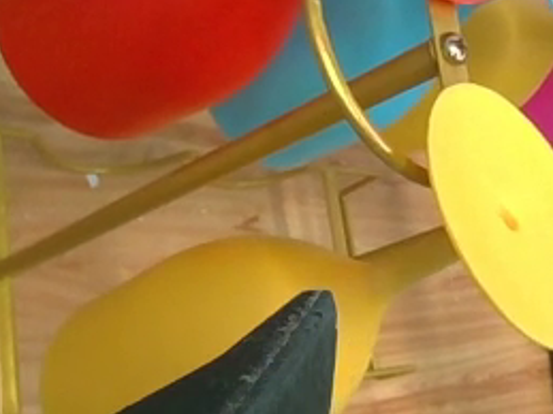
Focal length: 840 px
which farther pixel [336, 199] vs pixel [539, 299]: pixel [336, 199]
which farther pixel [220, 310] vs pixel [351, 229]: pixel [351, 229]
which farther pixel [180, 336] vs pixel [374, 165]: pixel [374, 165]
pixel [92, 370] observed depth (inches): 11.3
